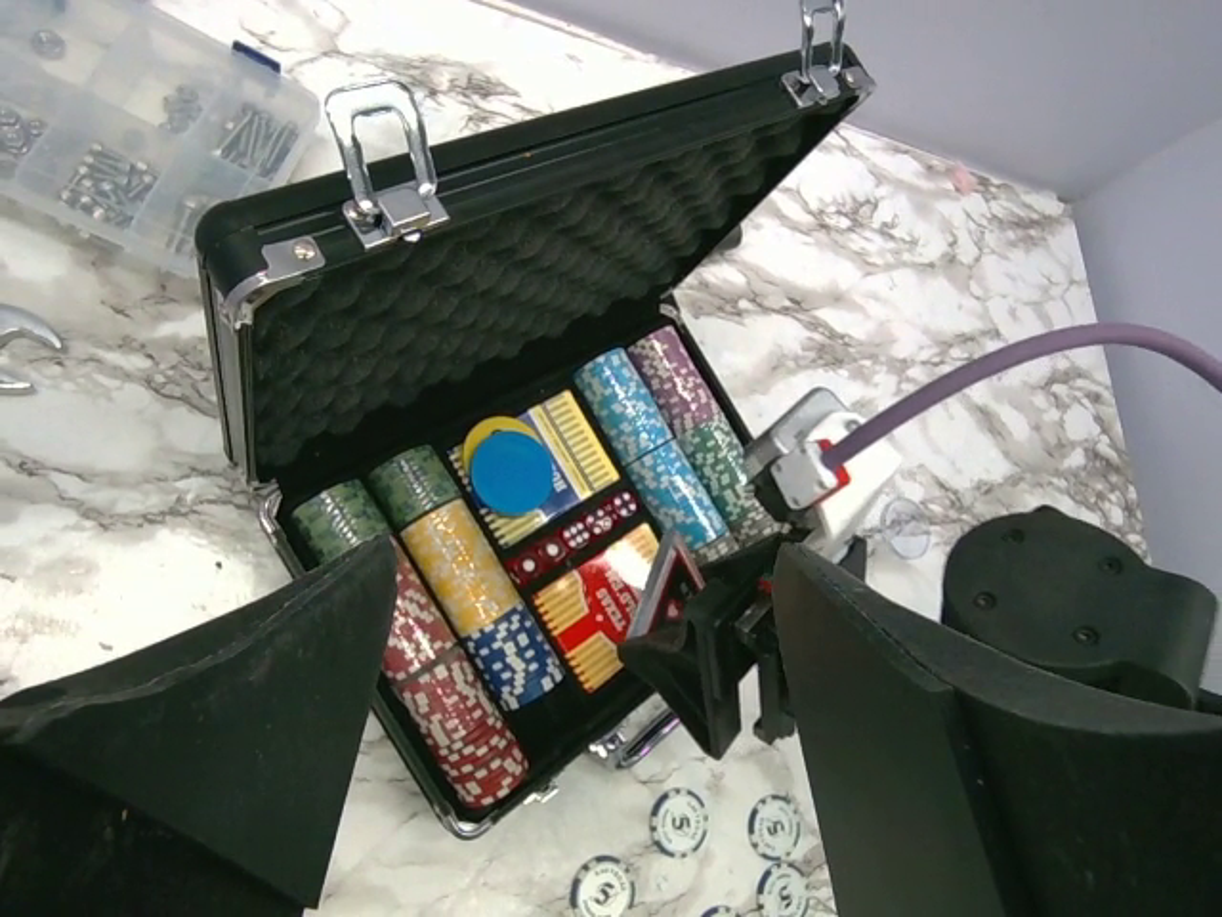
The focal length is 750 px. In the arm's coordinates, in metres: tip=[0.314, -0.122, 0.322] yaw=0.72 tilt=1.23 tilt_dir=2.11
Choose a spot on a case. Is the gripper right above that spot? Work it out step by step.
Case: pixel (413, 297)
Where the gripper would land: (361, 658)
Error right in the image: about -0.017 m (as if seen from straight overhead; perspective puts the point's pixel right of the landing spot)
Error up in the image: about 0.128 m
Image right, in the arm's axes = (cos(yaw), sin(yaw)) = (cos(0.72), sin(0.72)) = (0.752, 0.659)
Image up, in the arm's axes = (-sin(yaw), cos(yaw)) = (-0.659, 0.752)
Move = error right * image right + error up * image up = -0.017 * (0.752, 0.659) + 0.128 * (-0.659, 0.752) = (-0.097, 0.085) m
New position = tip + move = (0.314, -0.122) + (-0.097, 0.085) = (0.217, -0.037) m
Distance to move = sqrt((-0.097)^2 + 0.085^2) = 0.129 m
Lined up (within 0.02 m)? 0.129 >= 0.02, so no
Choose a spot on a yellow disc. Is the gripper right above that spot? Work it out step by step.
Yellow disc: pixel (493, 425)
Where the gripper would land: (361, 658)
Error right in the image: about 0.057 m
Error up in the image: about 0.133 m
Image right, in the arm's axes = (cos(yaw), sin(yaw)) = (cos(0.72), sin(0.72)) = (0.752, 0.659)
Image up, in the arm's axes = (-sin(yaw), cos(yaw)) = (-0.659, 0.752)
Move = error right * image right + error up * image up = 0.057 * (0.752, 0.659) + 0.133 * (-0.659, 0.752) = (-0.045, 0.138) m
New position = tip + move = (0.314, -0.122) + (-0.045, 0.138) = (0.269, 0.016) m
Distance to move = sqrt((-0.045)^2 + 0.138^2) = 0.145 m
Lined up (within 0.02 m)? 0.145 >= 0.02, so no
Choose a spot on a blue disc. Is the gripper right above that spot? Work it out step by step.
Blue disc: pixel (510, 463)
Where the gripper would land: (361, 658)
Error right in the image: about 0.067 m
Error up in the image: about 0.109 m
Image right, in the arm's axes = (cos(yaw), sin(yaw)) = (cos(0.72), sin(0.72)) = (0.752, 0.659)
Image up, in the arm's axes = (-sin(yaw), cos(yaw)) = (-0.659, 0.752)
Move = error right * image right + error up * image up = 0.067 * (0.752, 0.659) + 0.109 * (-0.659, 0.752) = (-0.021, 0.126) m
New position = tip + move = (0.314, -0.122) + (-0.021, 0.126) = (0.293, 0.004) m
Distance to move = sqrt((-0.021)^2 + 0.126^2) = 0.128 m
Lined up (within 0.02 m)? 0.128 >= 0.02, so no
